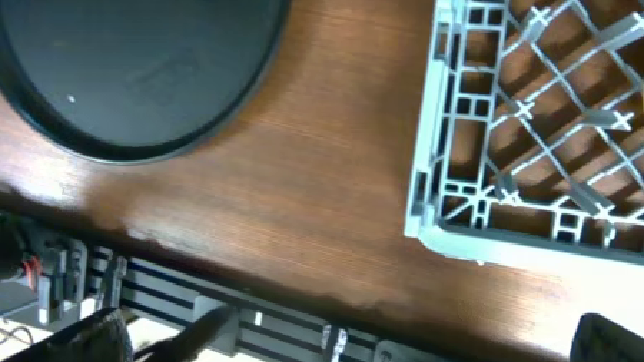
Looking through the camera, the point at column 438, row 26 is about 270 mm away.
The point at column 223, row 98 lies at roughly 426 mm from the camera.
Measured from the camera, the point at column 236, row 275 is 454 mm away.
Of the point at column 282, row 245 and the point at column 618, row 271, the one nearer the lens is the point at column 618, row 271.
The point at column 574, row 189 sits 325 mm from the camera.
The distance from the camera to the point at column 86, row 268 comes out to 478 mm.
